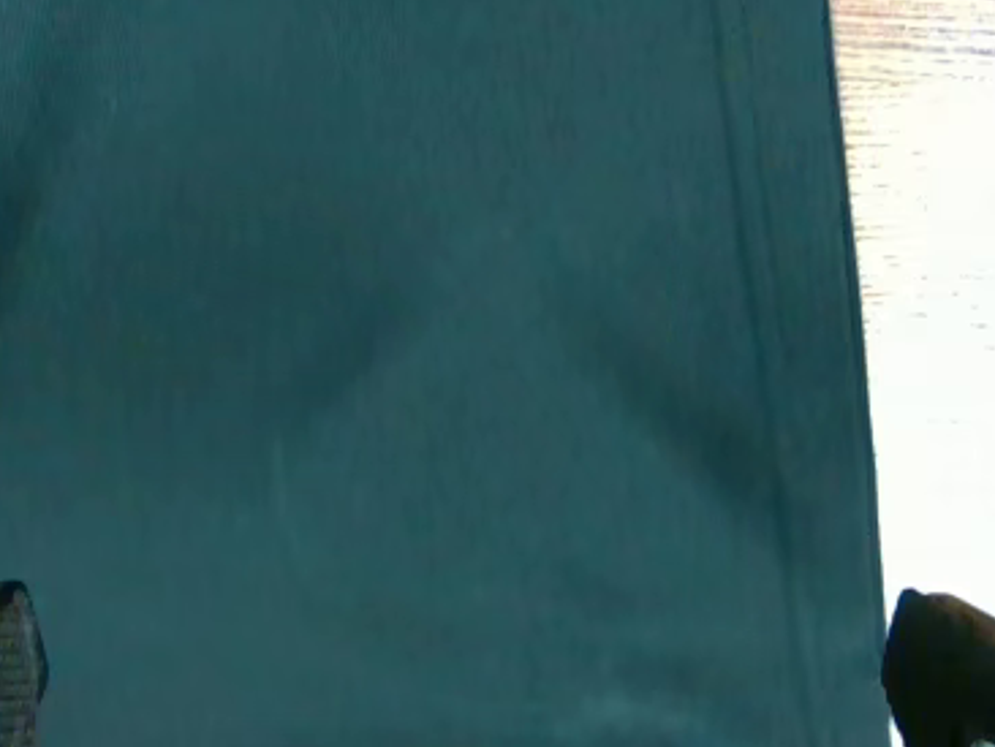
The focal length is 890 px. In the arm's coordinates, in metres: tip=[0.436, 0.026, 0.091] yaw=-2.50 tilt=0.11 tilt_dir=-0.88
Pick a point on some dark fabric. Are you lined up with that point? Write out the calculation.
Dark fabric: pixel (240, 259)
Spot straight below the gripper: (489, 322)
Error right in the picture ≈ -0.053 m
Error up in the picture ≈ 0.012 m
Picture right, in the arm's axes = (cos(yaw), sin(yaw)) = (cos(-2.50), sin(-2.50)) = (-0.801, -0.598)
Picture up, in the arm's axes = (-sin(yaw), cos(yaw)) = (0.598, -0.801)
Move = error right × picture right + error up × picture up = -0.053 × (-0.801, -0.598) + 0.012 × (0.598, -0.801) = (0.050, 0.022) m
Target = tip + move = (0.436, 0.026) + (0.050, 0.022) = (0.486, 0.048) m
Distance to move = √(0.050² + 0.022²) = 0.055 m
Lined up (within 0.02 m)? 0.055 ≥ 0.02, so no
